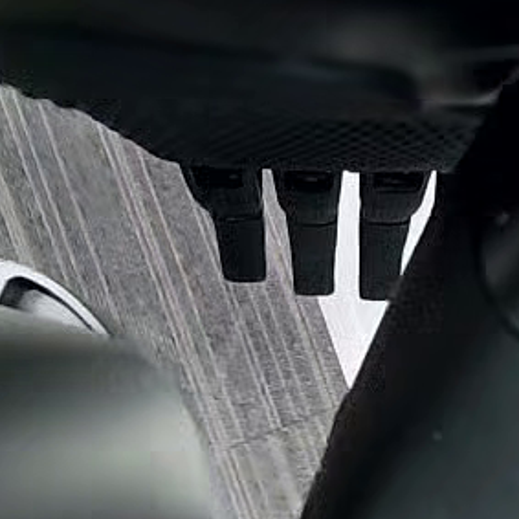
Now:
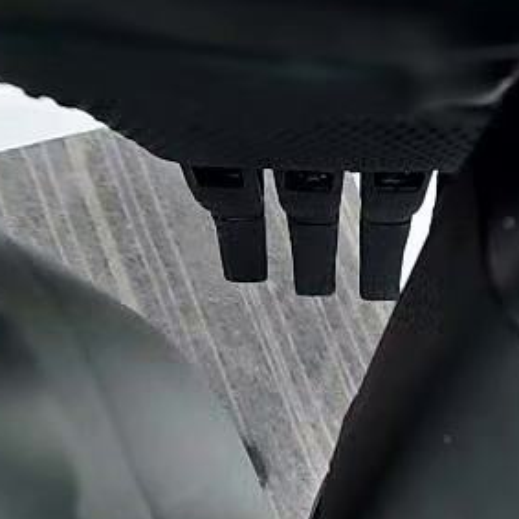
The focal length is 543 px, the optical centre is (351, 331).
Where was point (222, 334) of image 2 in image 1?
[124, 302]
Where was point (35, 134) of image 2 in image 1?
out of view
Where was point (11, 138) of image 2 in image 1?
out of view
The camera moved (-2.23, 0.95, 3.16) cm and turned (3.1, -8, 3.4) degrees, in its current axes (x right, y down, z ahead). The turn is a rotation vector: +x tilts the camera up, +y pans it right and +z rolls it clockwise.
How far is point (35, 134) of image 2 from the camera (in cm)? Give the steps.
Same point in image 1: out of view, so can't triangulate
Depth by eye ≈ 53.8 cm
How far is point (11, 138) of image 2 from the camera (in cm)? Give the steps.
Same point in image 1: out of view, so can't triangulate
Depth by eye ≈ 53.0 cm
